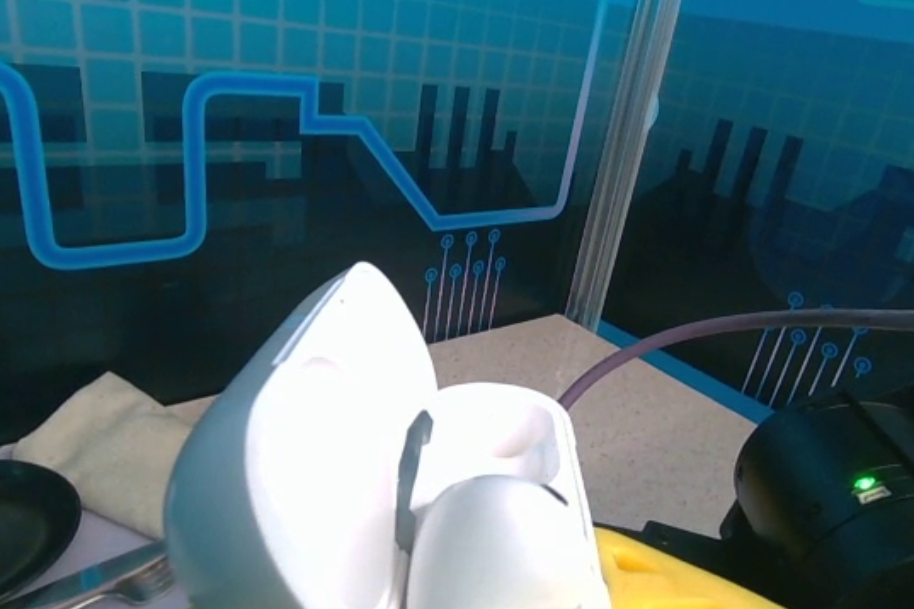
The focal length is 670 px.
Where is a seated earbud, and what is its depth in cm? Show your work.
Pixel: (499, 560)
Endpoints: (408, 577), (581, 596)
Apparent span = √((581 - 408)² + (596 - 577)²) = 174 px
True span ≈ 1.7 cm
Depth = focal length · true span / apparent span = 670 · 1.7 / 174 = 6.5 cm
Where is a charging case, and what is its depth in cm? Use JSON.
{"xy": [288, 538], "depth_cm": 5.5}
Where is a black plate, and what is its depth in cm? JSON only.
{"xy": [4, 516], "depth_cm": 44.4}
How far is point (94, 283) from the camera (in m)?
0.529
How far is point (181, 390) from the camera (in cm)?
61.9
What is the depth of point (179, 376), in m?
0.612
